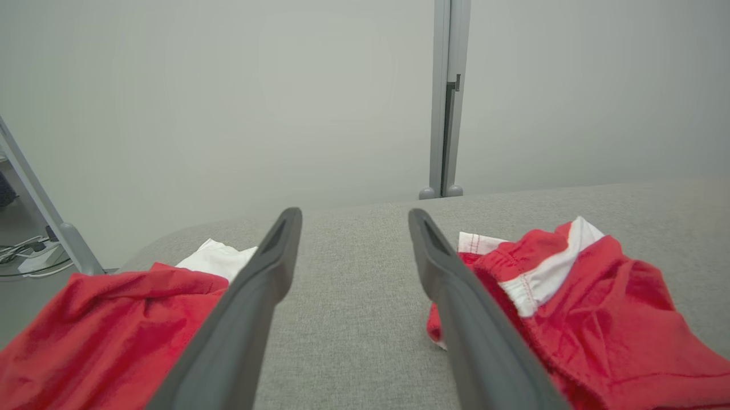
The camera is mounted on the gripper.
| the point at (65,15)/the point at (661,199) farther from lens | The point at (65,15) |
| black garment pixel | No black garment in this image |
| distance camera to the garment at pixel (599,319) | 16.5 cm |
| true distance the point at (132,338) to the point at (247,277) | 19.7 cm |
